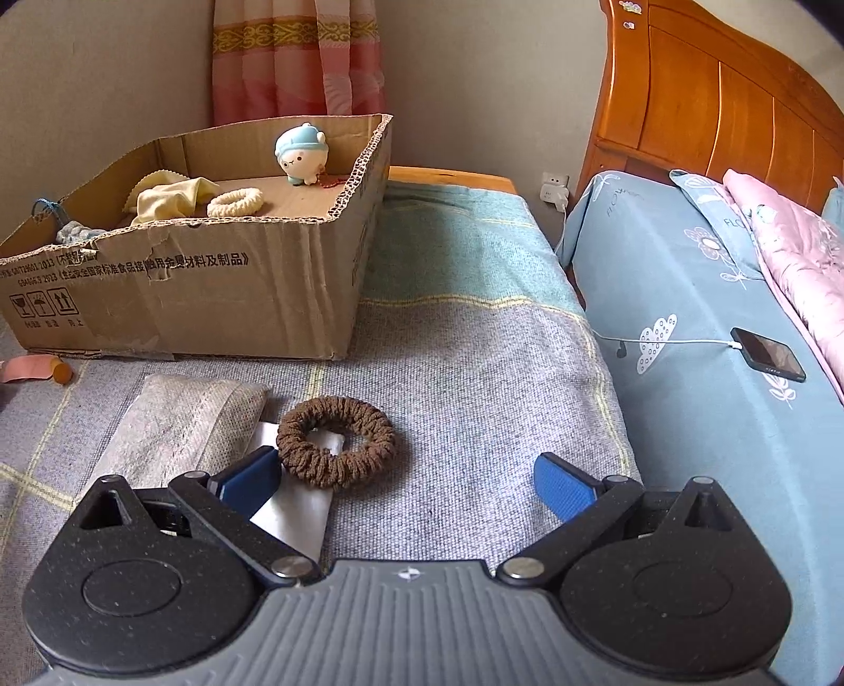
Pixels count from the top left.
> Hey, can you tell me whether the brown scrunchie at (315, 465) is closer to the camera or farther from it than the round blue-and-white plush toy at (300, 149)?
closer
> Take the cream scrunchie at (236, 203) as the reference point: in the frame, is the brown scrunchie at (315, 465) up or down from it?
down
> compared to the cardboard box at (270, 284), is the round blue-and-white plush toy at (300, 149) farther from or closer to the camera?
farther
> Is the cream scrunchie at (236, 203) supposed to come closer to the camera or go farther from the camera to get to the cardboard box at (270, 284)?
closer
> On the screen, to get to the round blue-and-white plush toy at (300, 149), which vertical direction does the brown scrunchie at (315, 465) need to take?
up
> Direction in the image for moving the cardboard box at (270, 284) to the brown scrunchie at (315, 465)? Answer up or down.
down
> From what you can see, is the brown scrunchie at (315, 465) narrow enough to fit between fingers opened to 6 cm? Write 1 for yes and 0 for no.
1
> Camera stays still; the cardboard box at (270, 284) moves. Right or left to be horizontally centred?
right
